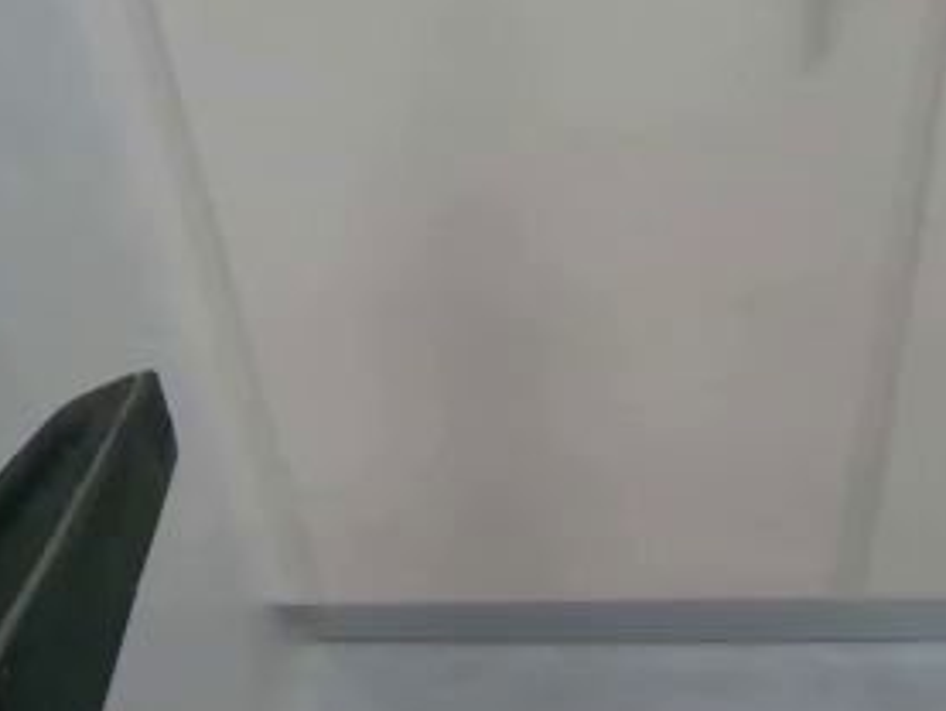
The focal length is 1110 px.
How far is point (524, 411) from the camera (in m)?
0.72
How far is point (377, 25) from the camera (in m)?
0.57
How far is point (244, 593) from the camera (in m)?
0.80
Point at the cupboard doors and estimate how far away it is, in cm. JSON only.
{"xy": [544, 203], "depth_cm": 62.6}
